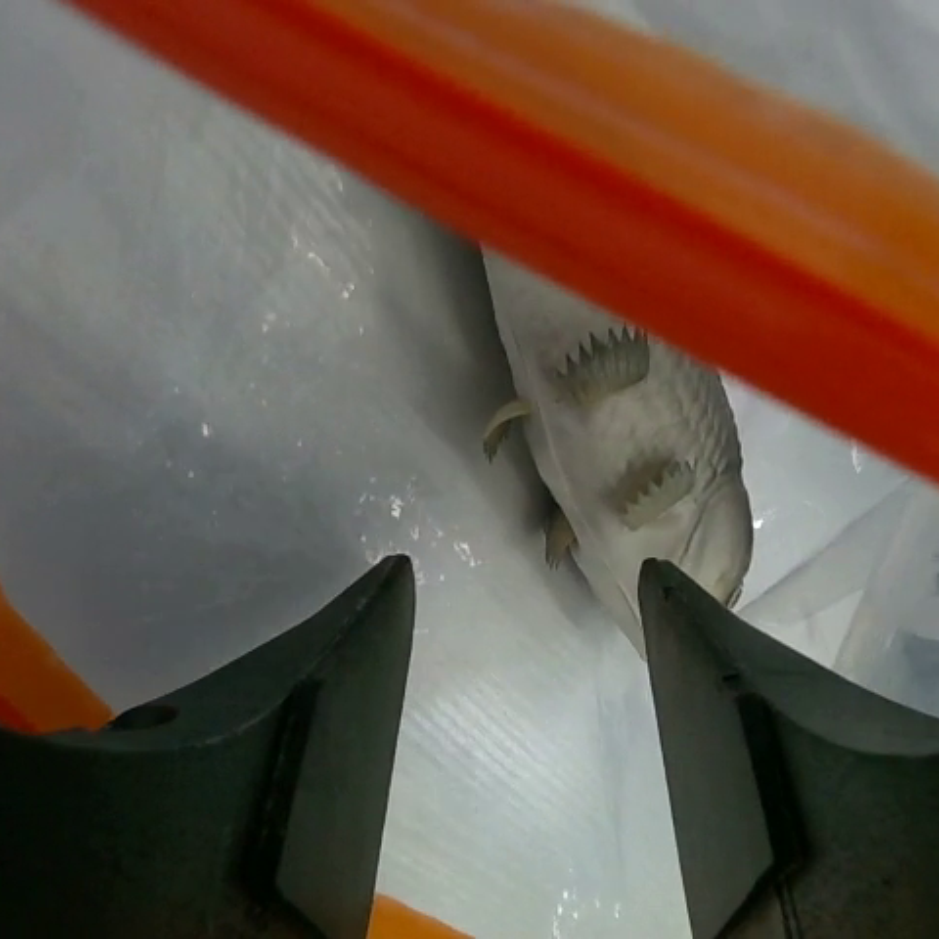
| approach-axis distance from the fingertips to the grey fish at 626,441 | 0.026 m. |
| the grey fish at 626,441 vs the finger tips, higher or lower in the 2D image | Higher. |
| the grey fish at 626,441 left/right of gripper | Right. |
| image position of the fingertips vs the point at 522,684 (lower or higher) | Higher. |
